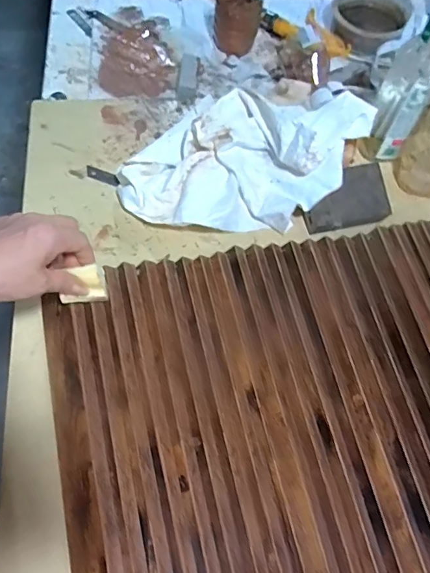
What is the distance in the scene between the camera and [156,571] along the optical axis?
342 millimetres

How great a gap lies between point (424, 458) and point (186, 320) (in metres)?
0.264

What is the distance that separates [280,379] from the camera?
0.439m

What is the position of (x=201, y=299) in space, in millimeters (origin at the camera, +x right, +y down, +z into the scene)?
(-16, 17, 477)

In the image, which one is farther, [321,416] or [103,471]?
[321,416]

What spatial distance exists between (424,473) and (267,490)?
0.490ft

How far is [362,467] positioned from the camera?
40.6 centimetres

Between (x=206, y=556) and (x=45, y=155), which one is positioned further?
(x=45, y=155)

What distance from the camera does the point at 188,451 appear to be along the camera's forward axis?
0.396 meters

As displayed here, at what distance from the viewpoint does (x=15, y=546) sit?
0.377 metres

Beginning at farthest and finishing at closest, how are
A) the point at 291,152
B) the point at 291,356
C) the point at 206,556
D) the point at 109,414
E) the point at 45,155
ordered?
the point at 45,155 → the point at 291,152 → the point at 291,356 → the point at 109,414 → the point at 206,556

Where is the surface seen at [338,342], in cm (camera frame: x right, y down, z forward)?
(12.5, 6.1, 47.0)

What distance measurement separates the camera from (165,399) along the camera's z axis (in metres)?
0.419

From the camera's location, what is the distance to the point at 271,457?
39.8cm

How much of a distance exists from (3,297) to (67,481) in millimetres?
182

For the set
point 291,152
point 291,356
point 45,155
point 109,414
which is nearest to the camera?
point 109,414

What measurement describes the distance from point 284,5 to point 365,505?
83.6 cm

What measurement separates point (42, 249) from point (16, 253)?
0.071 ft

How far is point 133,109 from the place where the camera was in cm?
68.9

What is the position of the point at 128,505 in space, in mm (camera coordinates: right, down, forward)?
(-77, 198, 366)

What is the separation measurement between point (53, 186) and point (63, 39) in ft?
1.005

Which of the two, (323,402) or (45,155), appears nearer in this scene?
(323,402)

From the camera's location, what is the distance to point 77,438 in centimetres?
39.1
